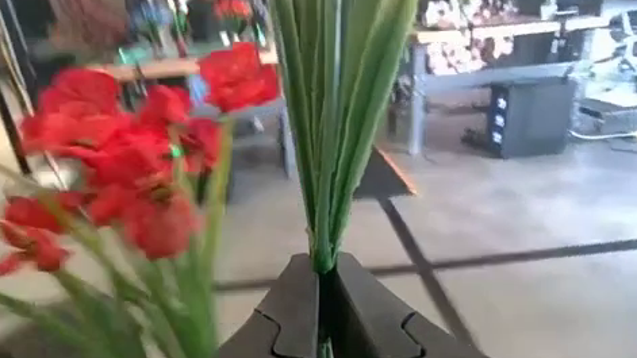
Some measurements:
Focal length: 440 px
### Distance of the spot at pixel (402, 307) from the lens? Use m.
Its depth is about 0.08 meters.

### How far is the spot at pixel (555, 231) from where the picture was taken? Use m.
Roughly 2.24 meters.

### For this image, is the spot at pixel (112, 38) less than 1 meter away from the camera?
No.

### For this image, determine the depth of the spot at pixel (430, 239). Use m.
Approximately 2.24 meters.

